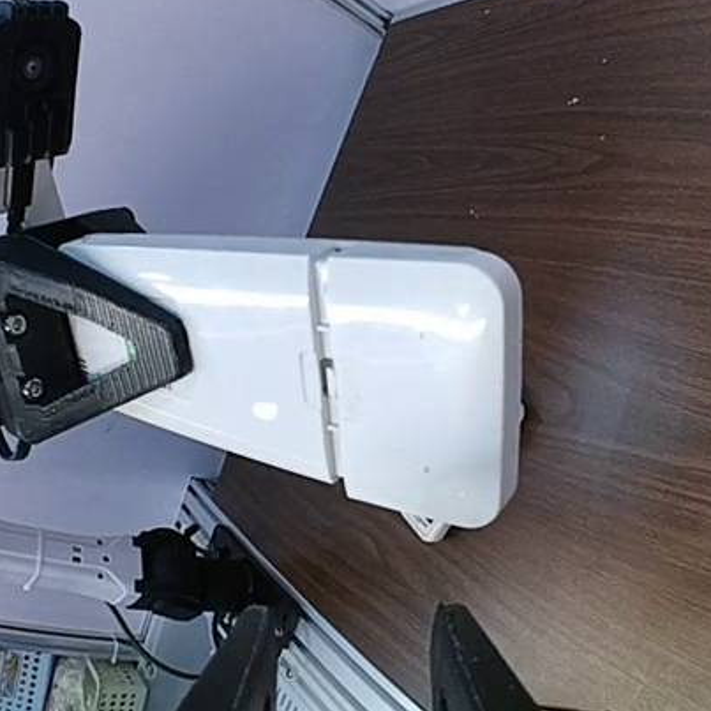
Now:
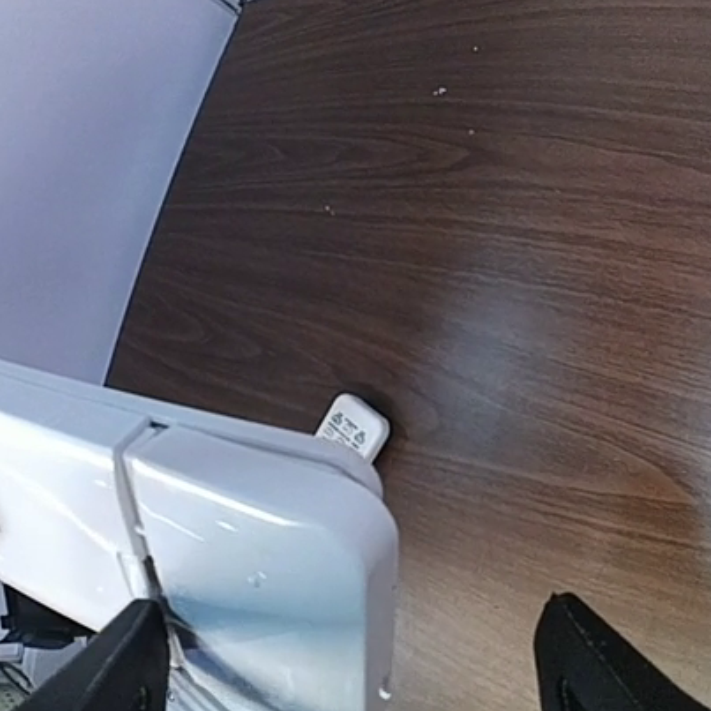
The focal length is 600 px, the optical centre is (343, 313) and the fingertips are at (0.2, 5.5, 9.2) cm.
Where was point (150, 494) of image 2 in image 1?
[335, 288]
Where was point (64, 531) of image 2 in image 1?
[254, 353]
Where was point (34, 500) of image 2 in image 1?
[231, 331]
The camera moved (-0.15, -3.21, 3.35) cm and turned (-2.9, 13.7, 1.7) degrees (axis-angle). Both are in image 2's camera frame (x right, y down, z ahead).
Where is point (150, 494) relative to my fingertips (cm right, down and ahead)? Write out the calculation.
Same point in image 1: (335, 288)
Lens distortion: noticeable, but triangulation still works here
Without the rotation = (335, 288) rotated by (2.9, -13.7, -1.7) degrees = (187, 258)
Disparity in y = 258 − 494 = -236 px
Pixels from centre = 258 − 313 = -55 px
Depth = (focal length × move down − pixels from centre × move ahead) / disparity = (600 × (-3.21) − (-55) × 3.35) / (-236) = (-1926 − (-184.25)) / (-236) = -1741.75 / (-236) = 7.4 cm
Right of the camera ≈ -2.6 cm
Down from the camera ≈ 2.4 cm
Offset = (right, down, depth) − fingertips = (-2.6, 2.4, 7.4) − (0.2, 5.5, 9.2) = (-2.8, -3.1, -1.8) cm
Between the fingers? no
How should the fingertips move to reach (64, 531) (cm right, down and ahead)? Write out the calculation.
Same point in image 1: (254, 353)
Lens distortion: too large to triangulate
Depth by eye ≈ 9.1 cm
Right of the camera ≈ -4.8 cm
Down from the camera ≈ 3.8 cm
Offset = (right, down, depth) − fingertips = (-4.8, 3.8, 9.1) − (0.2, 5.5, 9.2) = (-5.0, -1.7, -0.1) cm
Between the fingers? maybe
